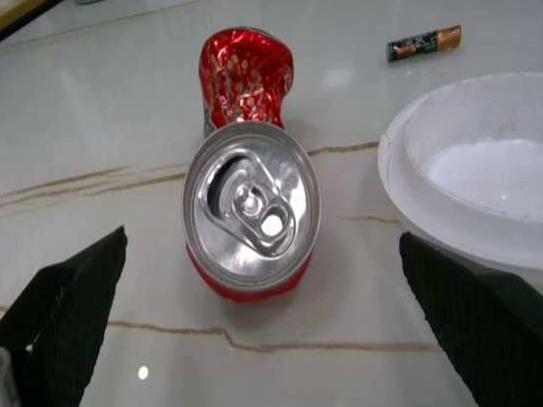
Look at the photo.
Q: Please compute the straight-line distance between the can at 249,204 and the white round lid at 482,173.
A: Somewhere around 10.9 cm.
